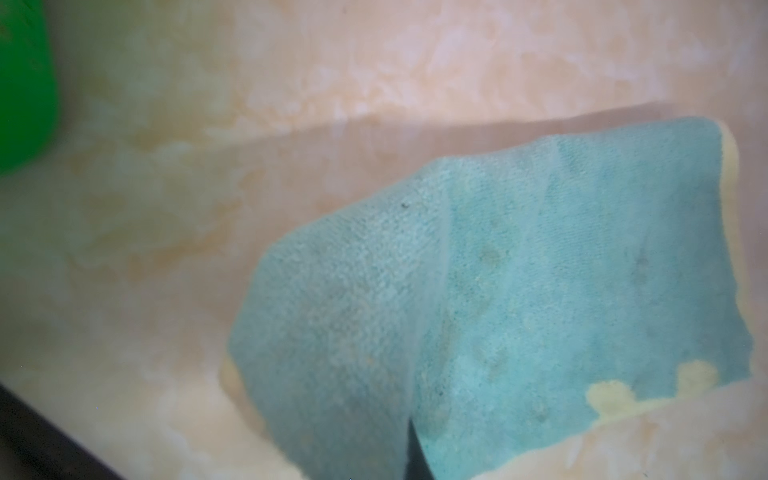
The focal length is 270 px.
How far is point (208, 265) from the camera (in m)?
0.13
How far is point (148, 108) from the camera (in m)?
0.12
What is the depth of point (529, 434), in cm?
13.3
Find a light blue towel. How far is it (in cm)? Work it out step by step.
Location: (529, 275)
Endpoints: (444, 158), (549, 445)
Span in the image = sqrt((549 - 444)**2 + (445 - 158)**2) = 306 px
Actual span ~ 14.4 cm
Distance = focal length * actual span / span in the image = 270 * 14.4 / 306 = 12.7 cm
